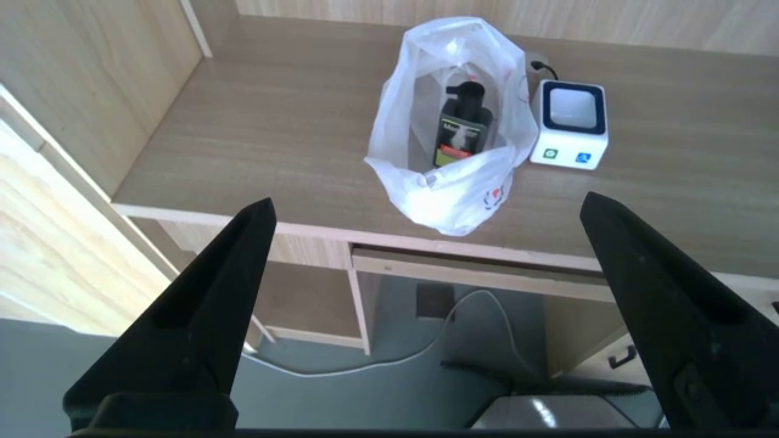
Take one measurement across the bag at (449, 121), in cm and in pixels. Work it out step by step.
Actual size ≈ 20.5 cm
Opposite edges: (381, 93), (528, 154)
Size in pixels = sqrt((528 - 381)^2 + (154 - 93)^2) = 159 px
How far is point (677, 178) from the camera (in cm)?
57.7
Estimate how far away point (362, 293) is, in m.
0.786
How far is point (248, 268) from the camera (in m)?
0.111
